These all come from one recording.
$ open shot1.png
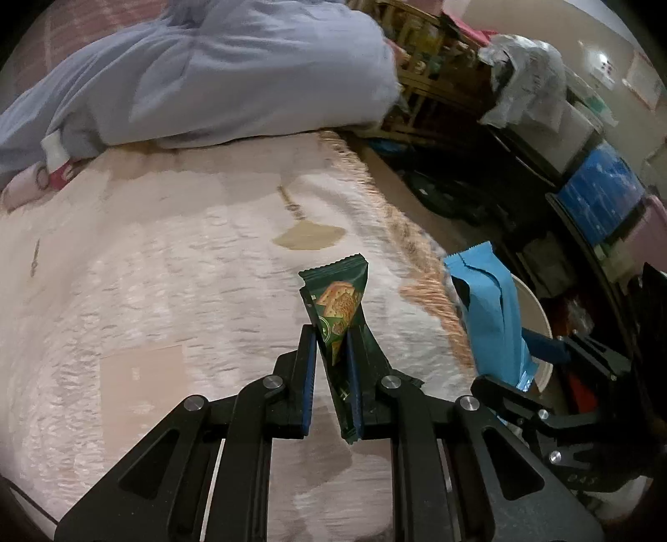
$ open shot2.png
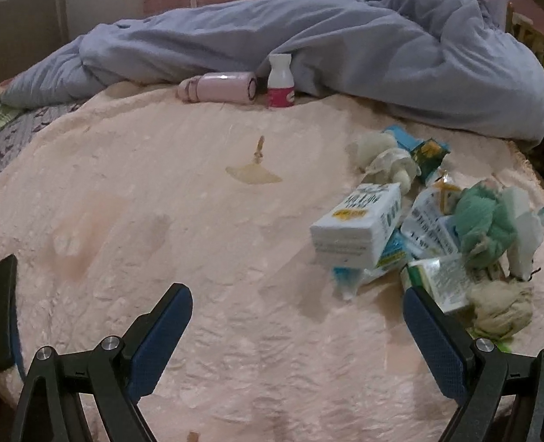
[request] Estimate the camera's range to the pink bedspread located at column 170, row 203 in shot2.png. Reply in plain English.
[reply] Looks like 308 millimetres.
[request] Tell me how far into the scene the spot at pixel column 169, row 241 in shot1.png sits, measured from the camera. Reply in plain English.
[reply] Maybe 238 millimetres.
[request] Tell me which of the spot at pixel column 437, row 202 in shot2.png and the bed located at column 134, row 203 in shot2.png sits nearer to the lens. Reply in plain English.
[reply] The spot at pixel column 437, row 202 in shot2.png, it seems.
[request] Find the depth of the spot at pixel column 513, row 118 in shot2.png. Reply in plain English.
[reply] About 299 millimetres.
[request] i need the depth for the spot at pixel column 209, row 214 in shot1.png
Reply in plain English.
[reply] The camera is 262 millimetres from the spot at pixel column 209, row 214 in shot1.png.
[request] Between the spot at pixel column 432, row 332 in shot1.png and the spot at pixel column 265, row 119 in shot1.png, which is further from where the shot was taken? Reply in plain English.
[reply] The spot at pixel column 265, row 119 in shot1.png is the farther one.
